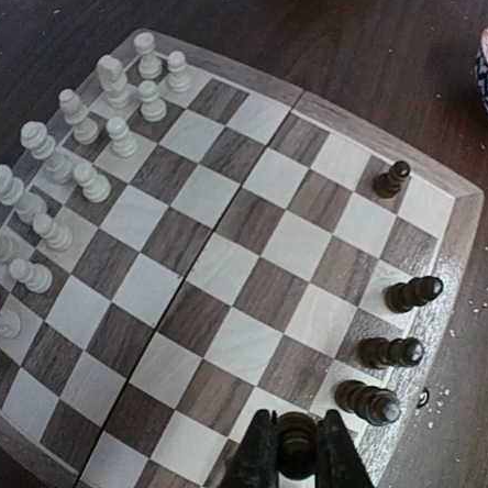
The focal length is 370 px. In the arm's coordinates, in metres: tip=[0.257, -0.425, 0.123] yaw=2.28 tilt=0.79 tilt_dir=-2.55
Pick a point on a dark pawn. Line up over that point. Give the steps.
Dark pawn: at (375, 405)
Spot straight below the gripper: (276, 400)
Error right in the image ≈ 0.035 m
Error up in the image ≈ 0.001 m
Image right, in the arm's axes = (cos(yaw), sin(yaw)) = (cos(2.28), sin(2.28)) = (-0.651, 0.759)
Image up, in the arm's axes = (-sin(yaw), cos(yaw)) = (-0.759, -0.651)
Move = error right × image right + error up × image up = 0.035 × (-0.651, 0.759) + 0.001 × (-0.759, -0.651) = (-0.024, 0.026) m
Goal = tip + move = (0.257, -0.425) + (-0.024, 0.026) = (0.233, -0.399) m
Length of the move = √((-0.024)² + 0.026²) = 0.035 m
Lined up before moving (within 0.02 m)? 0.035 ≥ 0.02, so no
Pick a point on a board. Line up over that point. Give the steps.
Board: at (213, 296)
Spot straight below the gripper: (276, 400)
Error right in the image ≈ -0.033 m
Error up in the image ≈ 0.052 m
Image right, in the arm's axes = (cos(yaw), sin(yaw)) = (cos(2.28), sin(2.28)) = (-0.651, 0.759)
Image up, in the arm's axes = (-sin(yaw), cos(yaw)) = (-0.759, -0.651)
Move = error right × image right + error up × image up = -0.033 × (-0.651, 0.759) + 0.052 × (-0.759, -0.651) = (-0.018, -0.059) m
Goal = tip + move = (0.257, -0.425) + (-0.018, -0.059) = (0.239, -0.484) m
Length of the move = √((-0.018)² + (-0.059)²) = 0.062 m
Lined up before moving (within 0.02 m)? 0.062 ≥ 0.02, so no
